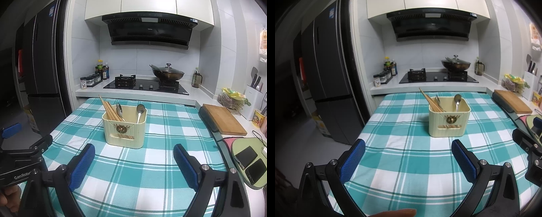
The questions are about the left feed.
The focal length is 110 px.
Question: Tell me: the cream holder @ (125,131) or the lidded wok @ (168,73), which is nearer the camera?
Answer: cream holder

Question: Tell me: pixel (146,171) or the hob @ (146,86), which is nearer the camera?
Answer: pixel (146,171)

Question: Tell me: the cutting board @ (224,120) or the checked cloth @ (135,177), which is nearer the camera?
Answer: checked cloth

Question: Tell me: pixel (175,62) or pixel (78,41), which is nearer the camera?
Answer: pixel (78,41)

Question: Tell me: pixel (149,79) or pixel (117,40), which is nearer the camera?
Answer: pixel (117,40)

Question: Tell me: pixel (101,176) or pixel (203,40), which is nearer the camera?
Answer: pixel (101,176)

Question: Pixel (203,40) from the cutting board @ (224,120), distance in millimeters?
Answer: 987

